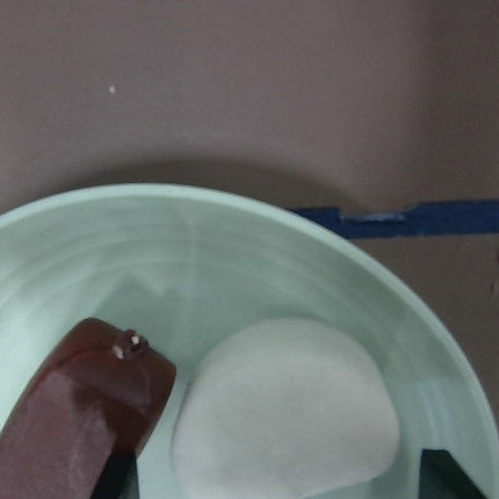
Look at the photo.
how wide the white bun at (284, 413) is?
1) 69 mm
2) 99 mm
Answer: 1
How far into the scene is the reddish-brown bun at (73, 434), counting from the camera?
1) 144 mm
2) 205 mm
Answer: 1
